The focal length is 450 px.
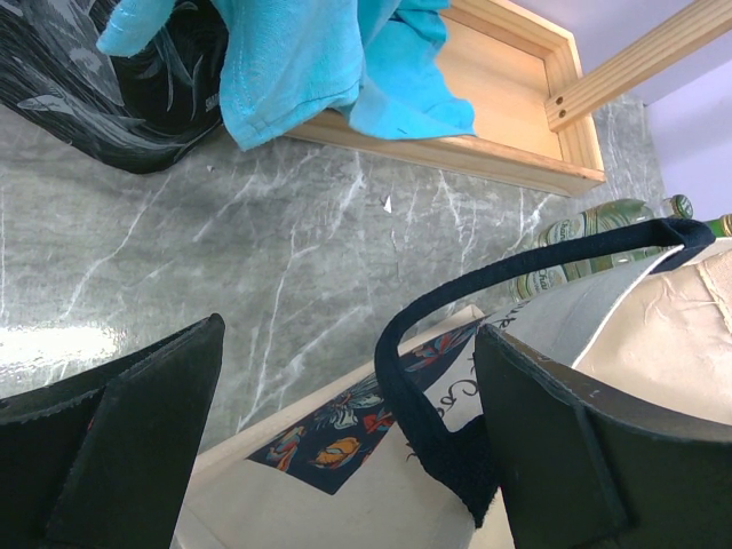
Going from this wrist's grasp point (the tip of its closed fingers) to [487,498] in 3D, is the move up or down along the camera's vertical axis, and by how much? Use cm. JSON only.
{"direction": "down", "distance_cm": 4.8}

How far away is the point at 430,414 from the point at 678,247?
16.0 cm

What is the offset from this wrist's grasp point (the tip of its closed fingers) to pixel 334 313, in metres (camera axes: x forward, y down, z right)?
(0.256, 0.015, -0.021)

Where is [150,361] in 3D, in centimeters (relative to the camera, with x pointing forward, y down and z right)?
(10.3, 2.0, -4.9)

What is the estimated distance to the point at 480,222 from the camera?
0.529 m

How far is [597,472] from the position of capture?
7.0cm

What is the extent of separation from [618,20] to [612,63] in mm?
143

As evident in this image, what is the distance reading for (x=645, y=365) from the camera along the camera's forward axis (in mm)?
332

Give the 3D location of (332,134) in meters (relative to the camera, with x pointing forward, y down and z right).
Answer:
(0.428, -0.137, -0.031)

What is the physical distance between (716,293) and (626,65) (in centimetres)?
37.8

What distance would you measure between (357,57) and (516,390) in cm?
17.1

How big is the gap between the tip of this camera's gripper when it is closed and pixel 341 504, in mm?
88

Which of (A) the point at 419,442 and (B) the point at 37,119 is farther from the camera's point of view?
(B) the point at 37,119

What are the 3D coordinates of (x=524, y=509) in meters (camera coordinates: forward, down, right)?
(0.102, 0.053, 0.037)

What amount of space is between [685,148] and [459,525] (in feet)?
2.971

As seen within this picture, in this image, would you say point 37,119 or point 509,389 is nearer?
point 509,389

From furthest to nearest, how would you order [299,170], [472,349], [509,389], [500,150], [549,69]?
[549,69] → [500,150] → [299,170] → [472,349] → [509,389]

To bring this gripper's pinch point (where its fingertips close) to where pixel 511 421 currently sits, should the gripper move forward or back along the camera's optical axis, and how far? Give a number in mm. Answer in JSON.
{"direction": "back", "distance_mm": 39}

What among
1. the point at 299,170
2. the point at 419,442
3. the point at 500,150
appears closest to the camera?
the point at 419,442

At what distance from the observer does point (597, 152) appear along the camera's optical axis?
0.597 m

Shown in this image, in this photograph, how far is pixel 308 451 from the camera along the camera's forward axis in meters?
0.259

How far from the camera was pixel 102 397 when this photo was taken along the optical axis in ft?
0.272

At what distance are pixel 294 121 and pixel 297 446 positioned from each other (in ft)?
0.626

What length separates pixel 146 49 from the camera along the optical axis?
0.197m

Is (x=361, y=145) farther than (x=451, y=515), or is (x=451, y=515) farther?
(x=361, y=145)

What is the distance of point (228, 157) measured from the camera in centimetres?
38.9

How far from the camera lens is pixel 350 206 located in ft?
1.447
